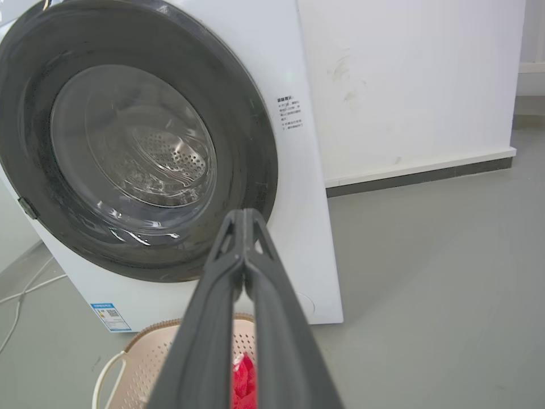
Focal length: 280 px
Between the spot at (453, 336) and the spot at (416, 100), the lens is nearest to the spot at (453, 336).
Between the spot at (435, 249) and the spot at (373, 132), the nearer to the camera turns out to be the spot at (435, 249).
The estimated depth of the spot at (451, 70) from the camera is 91.7 centimeters.
From the viewpoint of this photo, the spot at (381, 205) is 103.5 centimeters away.
The distance from the camera to the spot at (493, 206) comes out to 90.9 centimeters.
